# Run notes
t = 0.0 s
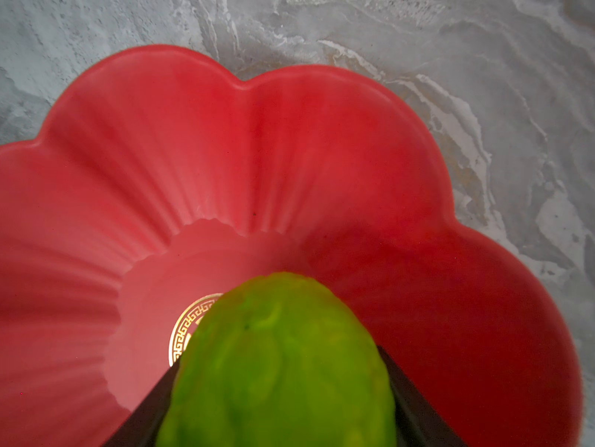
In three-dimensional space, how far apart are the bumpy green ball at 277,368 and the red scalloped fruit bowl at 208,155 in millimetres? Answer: 93 mm.
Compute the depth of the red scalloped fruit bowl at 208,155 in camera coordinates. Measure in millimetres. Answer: 116 mm.
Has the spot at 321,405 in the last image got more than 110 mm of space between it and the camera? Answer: No.
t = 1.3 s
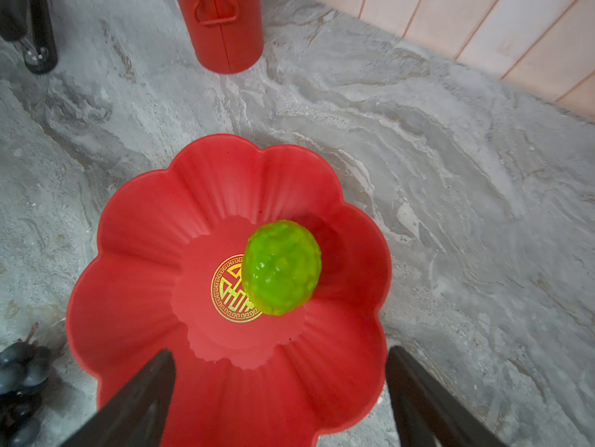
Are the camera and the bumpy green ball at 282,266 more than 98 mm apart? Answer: Yes.
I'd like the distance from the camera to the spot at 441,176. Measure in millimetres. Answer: 290 mm.
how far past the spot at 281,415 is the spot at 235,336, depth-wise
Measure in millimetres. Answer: 35 mm.
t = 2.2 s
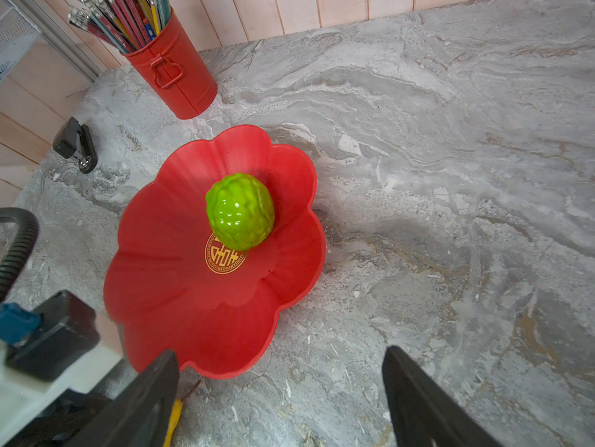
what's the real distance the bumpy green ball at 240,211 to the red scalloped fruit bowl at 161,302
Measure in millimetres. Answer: 140 mm.
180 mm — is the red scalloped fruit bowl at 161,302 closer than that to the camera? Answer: No.
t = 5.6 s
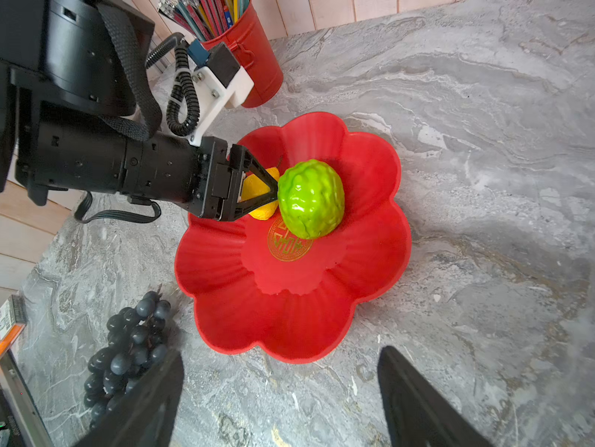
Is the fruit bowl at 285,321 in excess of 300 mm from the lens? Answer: No.
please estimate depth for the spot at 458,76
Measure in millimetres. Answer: 302 mm.
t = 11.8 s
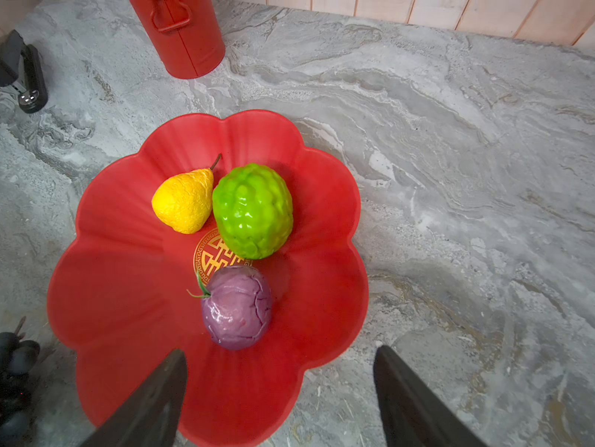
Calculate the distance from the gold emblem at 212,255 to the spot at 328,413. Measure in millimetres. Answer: 156 mm.
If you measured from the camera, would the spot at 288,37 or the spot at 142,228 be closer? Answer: The spot at 142,228.
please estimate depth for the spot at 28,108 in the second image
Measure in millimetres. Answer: 280 mm.
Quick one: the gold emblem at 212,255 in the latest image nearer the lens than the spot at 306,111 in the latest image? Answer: Yes.
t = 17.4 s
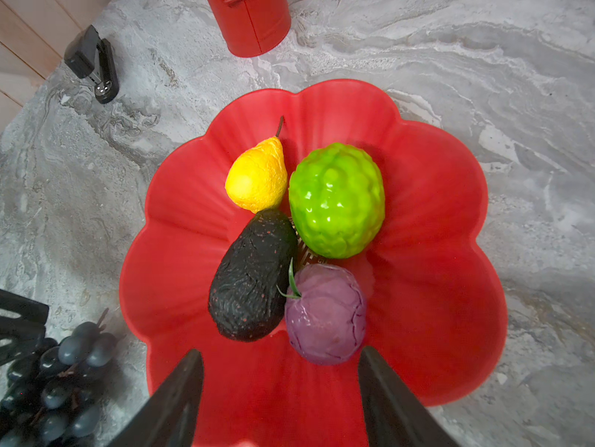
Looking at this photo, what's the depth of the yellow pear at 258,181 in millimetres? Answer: 192 mm.
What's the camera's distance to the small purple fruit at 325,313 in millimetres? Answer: 144 mm.
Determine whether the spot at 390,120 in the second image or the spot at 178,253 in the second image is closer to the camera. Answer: The spot at 178,253 in the second image.
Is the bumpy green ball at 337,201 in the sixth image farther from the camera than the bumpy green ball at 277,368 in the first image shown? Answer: Yes.
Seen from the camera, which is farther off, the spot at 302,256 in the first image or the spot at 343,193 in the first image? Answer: The spot at 302,256 in the first image.
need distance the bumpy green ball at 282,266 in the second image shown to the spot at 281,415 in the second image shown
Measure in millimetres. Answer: 110 mm.
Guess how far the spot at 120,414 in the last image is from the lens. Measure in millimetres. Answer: 199 mm.
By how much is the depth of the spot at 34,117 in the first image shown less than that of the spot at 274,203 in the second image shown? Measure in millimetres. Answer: 109 mm.
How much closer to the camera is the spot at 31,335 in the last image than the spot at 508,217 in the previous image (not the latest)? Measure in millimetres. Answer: 94 mm.
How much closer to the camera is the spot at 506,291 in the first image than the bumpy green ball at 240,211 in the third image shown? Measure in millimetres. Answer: 143 mm.
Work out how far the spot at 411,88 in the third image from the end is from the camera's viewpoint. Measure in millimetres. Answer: 322 mm.
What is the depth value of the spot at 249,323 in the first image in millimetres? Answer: 65 mm.
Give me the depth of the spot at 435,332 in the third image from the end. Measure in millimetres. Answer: 214 mm.
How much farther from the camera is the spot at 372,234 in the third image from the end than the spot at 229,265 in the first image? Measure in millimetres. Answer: 103 mm.
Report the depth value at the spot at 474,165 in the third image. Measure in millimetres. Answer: 253 mm.
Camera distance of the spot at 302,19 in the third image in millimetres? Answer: 428 mm.
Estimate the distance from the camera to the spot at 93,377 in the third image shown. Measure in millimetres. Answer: 137 mm.
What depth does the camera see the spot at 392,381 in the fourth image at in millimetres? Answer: 88 mm.
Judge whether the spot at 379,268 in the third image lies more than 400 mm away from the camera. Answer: No.
